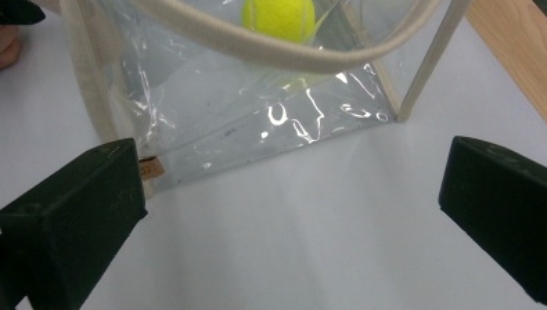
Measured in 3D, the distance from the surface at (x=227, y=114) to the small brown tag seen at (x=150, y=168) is 9.1 cm.
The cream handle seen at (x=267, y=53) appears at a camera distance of 8.4 cm.
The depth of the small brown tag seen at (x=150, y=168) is 23.1 cm.
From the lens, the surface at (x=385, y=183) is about 26.6 cm away.
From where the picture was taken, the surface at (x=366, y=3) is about 32.5 cm away.
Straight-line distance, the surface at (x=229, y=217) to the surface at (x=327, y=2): 25.1 cm.
